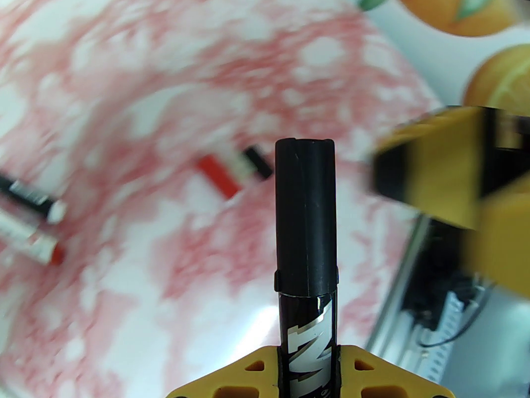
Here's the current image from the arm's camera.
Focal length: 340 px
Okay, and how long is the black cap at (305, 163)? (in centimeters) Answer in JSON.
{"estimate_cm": 3.7}
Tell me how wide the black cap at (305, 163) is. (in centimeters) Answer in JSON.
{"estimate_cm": 1.4}
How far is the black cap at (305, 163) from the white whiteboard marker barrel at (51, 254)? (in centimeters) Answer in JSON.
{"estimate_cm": 18.7}
